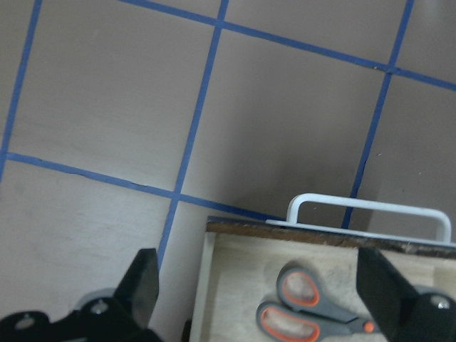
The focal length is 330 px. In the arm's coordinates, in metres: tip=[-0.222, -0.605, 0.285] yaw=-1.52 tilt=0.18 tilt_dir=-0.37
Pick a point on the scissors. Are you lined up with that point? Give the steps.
Scissors: at (309, 318)
Going straight down, the gripper lands at: (231, 187)
Gap right in the image ~ 0.075 m
Gap up in the image ~ -0.127 m
Image right, in the arm's axes = (cos(yaw), sin(yaw)) = (cos(-1.52), sin(-1.52)) = (0.051, -0.999)
Image up, in the arm's axes = (-sin(yaw), cos(yaw)) = (0.999, 0.051)
Move = gap right * image right + gap up * image up = 0.075 * (0.051, -0.999) + (-0.127) * (0.999, 0.051) = (-0.123, -0.081) m
New position = tip + move = (-0.222, -0.605) + (-0.123, -0.081) = (-0.345, -0.686) m
Length of the move = sqrt((-0.123)**2 + (-0.081)**2) = 0.147 m
Lined up (within 0.02 m)? 0.147 >= 0.02, so no
